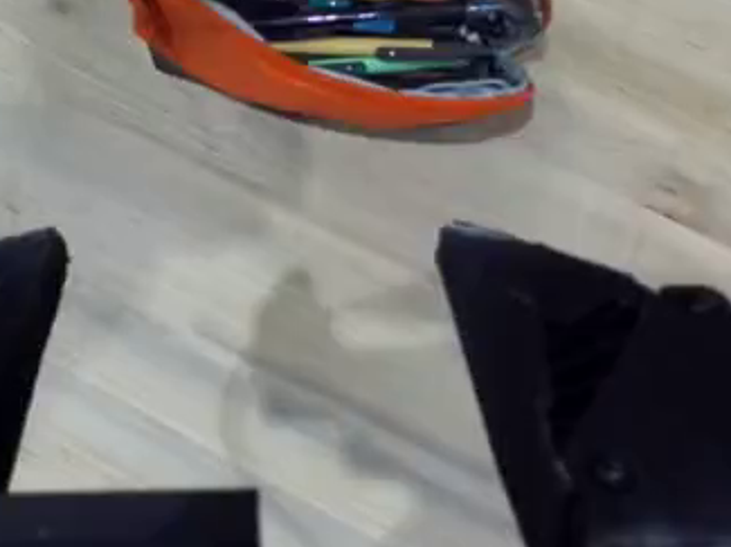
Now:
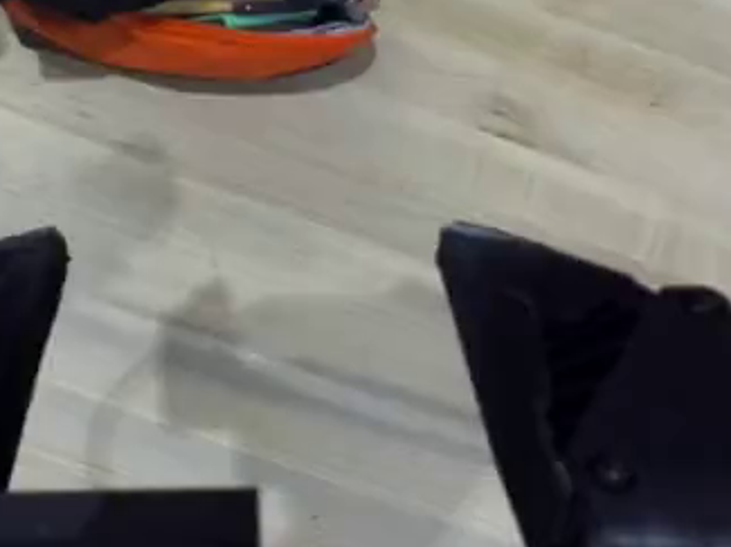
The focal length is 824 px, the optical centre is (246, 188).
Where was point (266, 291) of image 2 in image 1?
[379, 353]
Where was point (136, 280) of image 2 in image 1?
[245, 322]
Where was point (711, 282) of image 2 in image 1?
out of view
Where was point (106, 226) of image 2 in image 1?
[222, 263]
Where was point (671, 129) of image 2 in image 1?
out of view
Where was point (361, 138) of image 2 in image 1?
[503, 201]
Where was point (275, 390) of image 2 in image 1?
[376, 459]
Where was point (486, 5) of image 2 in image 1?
[670, 65]
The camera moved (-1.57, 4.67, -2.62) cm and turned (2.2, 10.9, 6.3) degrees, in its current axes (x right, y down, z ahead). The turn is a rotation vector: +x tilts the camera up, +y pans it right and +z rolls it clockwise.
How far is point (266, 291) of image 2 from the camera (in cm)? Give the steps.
Same point in image 1: (379, 353)
Lens distortion: small
Without the rotation = (379, 353) rotated by (-2.2, -10.9, -6.3) degrees = (241, 377)
Parallax in y = 377 − 291 = 86 px
Pixels from centre = 377 − 188 = 189 px
Depth = (focal length × move down − pixels from centre × move ahead) / parallax = (824 × 4.67 − 189 × (-2.62)) / 86 = (3848.08 − (-495.18)) / 86 = 4343.26 / 86 = 50.5 cm
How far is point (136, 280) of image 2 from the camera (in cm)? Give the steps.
Same point in image 1: (245, 322)
Lens distortion: small
Without the rotation = (245, 322) rotated by (-2.2, -10.9, -6.3) degrees = (103, 365)
Parallax in y = 365 − 280 = 85 px
Pixels from centre = 365 − 188 = 177 px
Depth = (focal length × move down − pixels from centre × move ahead) / parallax = (824 × 4.67 − 177 × (-2.62)) / 85 = (3848.08 − (-463.74)) / 85 = 4311.82 / 85 = 50.7 cm
